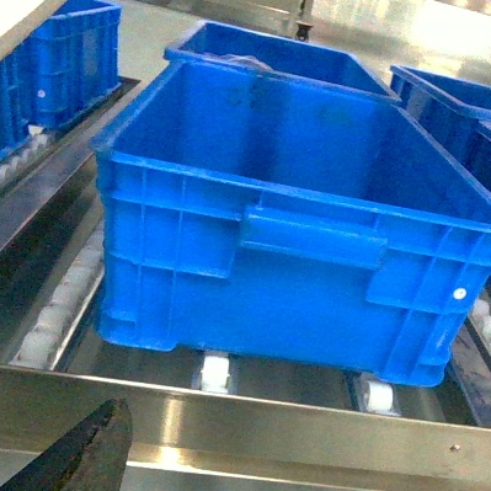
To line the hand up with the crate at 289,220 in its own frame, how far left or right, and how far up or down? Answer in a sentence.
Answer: It's 0.5 cm to the left and 5.1 cm down.
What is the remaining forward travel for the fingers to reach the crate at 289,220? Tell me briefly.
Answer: Around 24.3 cm forward.
